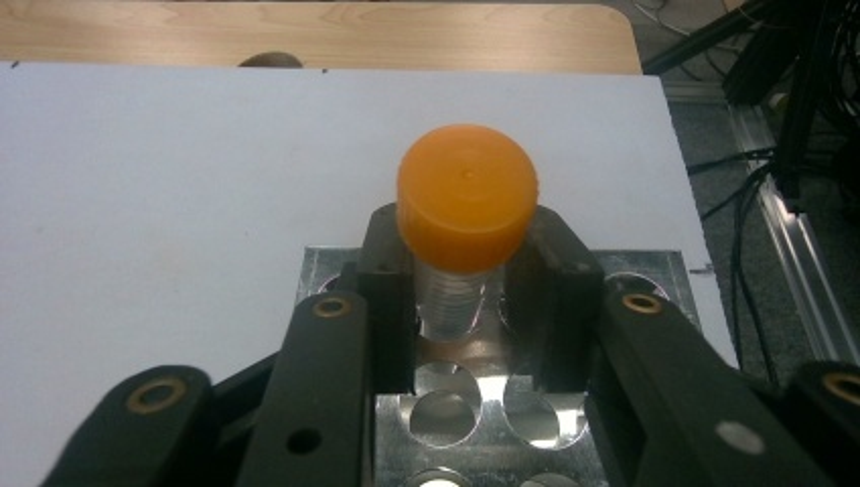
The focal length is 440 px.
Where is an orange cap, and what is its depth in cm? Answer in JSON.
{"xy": [467, 179], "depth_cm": 6.0}
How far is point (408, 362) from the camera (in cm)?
7.8
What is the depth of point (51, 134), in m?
0.250
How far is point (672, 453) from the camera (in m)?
0.048
